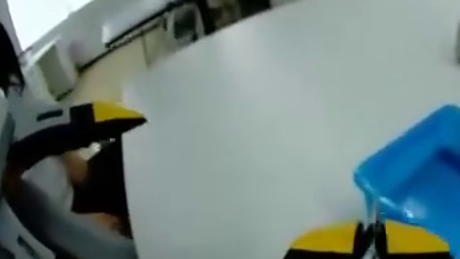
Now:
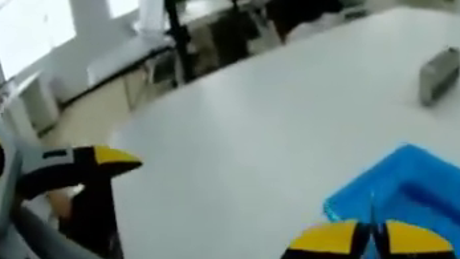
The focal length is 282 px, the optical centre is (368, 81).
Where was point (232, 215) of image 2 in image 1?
[249, 179]
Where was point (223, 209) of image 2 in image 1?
[239, 171]
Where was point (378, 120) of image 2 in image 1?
[412, 76]
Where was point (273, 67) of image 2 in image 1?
[298, 17]
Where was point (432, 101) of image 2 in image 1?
out of view
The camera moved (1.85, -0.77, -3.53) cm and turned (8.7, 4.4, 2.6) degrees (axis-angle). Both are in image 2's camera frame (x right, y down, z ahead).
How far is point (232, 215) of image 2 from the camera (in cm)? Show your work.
Match in image 1: (249, 179)
Lens distortion: too large to triangulate
Depth by eye ≈ 27.9 cm
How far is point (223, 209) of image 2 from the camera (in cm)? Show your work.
Match in image 1: (239, 171)
Lens distortion: too large to triangulate
Depth by eye ≈ 28.7 cm
